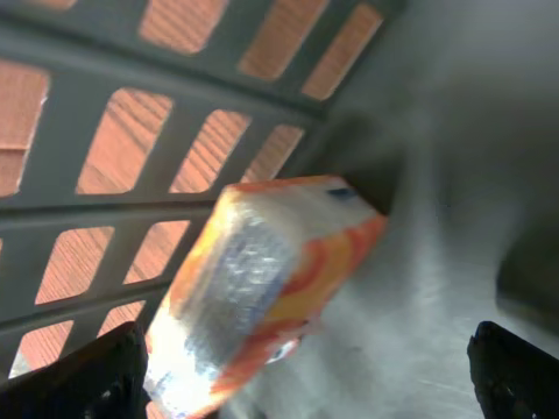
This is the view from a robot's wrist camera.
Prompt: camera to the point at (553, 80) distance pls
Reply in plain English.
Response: About 87 millimetres.

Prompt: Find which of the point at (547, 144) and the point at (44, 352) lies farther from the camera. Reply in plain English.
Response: The point at (44, 352), by depth.

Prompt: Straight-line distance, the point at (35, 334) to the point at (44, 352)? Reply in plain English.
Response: Around 13 millimetres.

